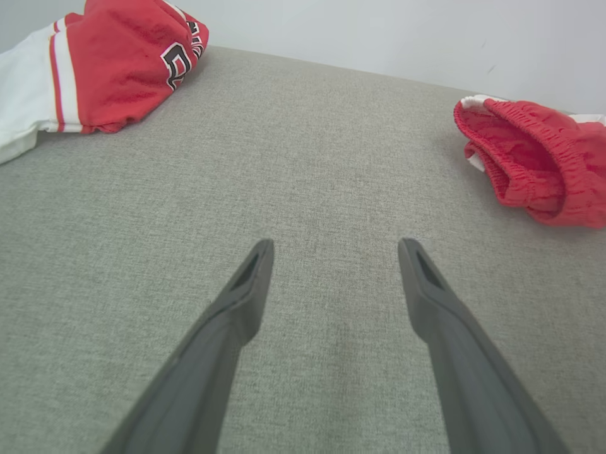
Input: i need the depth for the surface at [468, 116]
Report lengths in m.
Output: 0.239 m.
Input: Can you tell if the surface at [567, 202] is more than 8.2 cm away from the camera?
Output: Yes.
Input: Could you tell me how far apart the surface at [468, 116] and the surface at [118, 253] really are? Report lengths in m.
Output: 0.271 m.
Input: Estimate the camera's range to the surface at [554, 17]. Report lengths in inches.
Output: 18.9 in.
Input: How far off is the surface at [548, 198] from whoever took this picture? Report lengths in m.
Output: 0.197 m.
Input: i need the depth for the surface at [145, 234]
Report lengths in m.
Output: 0.198 m.
